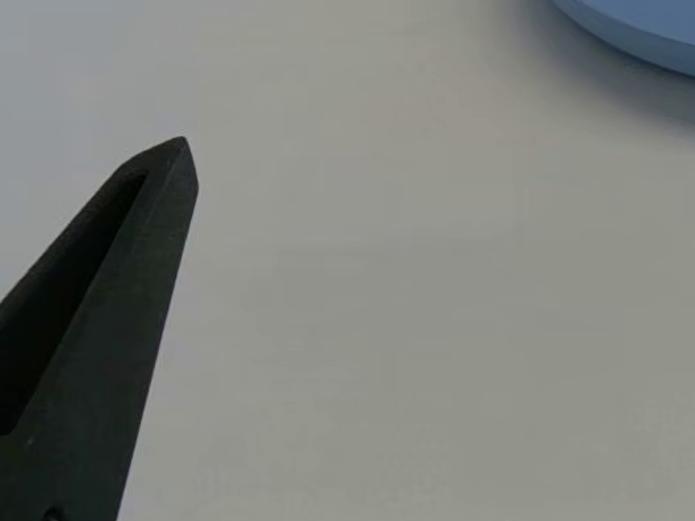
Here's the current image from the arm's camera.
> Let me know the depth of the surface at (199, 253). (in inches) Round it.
10 inches, roughly.
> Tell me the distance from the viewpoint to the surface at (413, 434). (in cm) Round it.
21 centimetres, roughly.
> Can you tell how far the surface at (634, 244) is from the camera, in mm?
The camera is 236 millimetres from the surface at (634, 244).
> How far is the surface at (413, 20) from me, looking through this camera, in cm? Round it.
Roughly 33 centimetres.
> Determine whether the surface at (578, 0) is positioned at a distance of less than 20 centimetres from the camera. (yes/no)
No
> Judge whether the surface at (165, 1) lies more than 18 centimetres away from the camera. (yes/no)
Yes
